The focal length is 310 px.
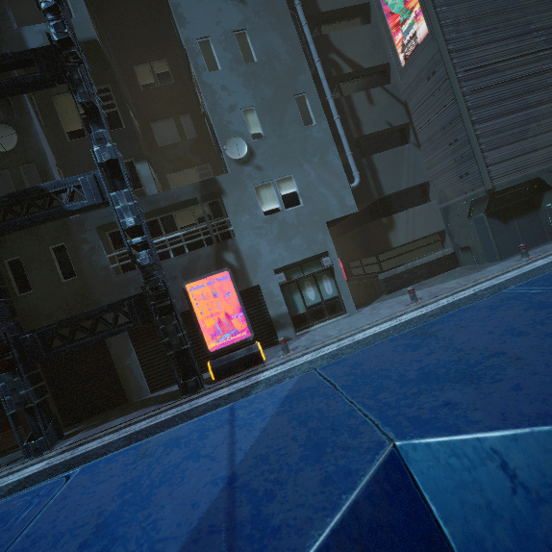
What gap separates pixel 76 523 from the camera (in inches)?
41.7

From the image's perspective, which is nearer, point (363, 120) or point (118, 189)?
point (118, 189)

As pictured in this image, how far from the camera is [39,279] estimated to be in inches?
436

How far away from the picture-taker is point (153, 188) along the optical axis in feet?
43.5

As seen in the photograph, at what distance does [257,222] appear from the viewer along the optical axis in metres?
12.2

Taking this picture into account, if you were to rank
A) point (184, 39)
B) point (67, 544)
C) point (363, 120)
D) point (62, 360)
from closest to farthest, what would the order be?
point (67, 544), point (62, 360), point (184, 39), point (363, 120)

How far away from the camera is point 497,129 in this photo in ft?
40.2

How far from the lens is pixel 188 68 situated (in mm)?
13987

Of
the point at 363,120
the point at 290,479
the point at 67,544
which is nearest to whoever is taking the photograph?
the point at 290,479

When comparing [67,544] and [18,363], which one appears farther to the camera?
[18,363]

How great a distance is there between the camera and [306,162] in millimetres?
12658

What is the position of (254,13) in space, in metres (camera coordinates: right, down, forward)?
(-0.85, -10.47, 12.71)

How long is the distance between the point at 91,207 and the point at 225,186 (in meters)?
4.64

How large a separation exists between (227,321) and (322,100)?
1267cm

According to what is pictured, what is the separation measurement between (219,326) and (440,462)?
11508 mm

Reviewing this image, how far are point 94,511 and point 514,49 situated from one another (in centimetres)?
1846

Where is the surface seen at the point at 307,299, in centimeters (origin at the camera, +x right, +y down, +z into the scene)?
(131, 100, 1274)

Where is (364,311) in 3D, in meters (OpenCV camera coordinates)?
(3.70, 1.47, 12.60)

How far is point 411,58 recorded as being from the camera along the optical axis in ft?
45.6

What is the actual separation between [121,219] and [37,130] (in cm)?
546

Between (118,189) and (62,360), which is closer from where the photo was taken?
(118,189)

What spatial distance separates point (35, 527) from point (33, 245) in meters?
12.7

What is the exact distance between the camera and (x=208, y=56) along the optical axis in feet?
41.0
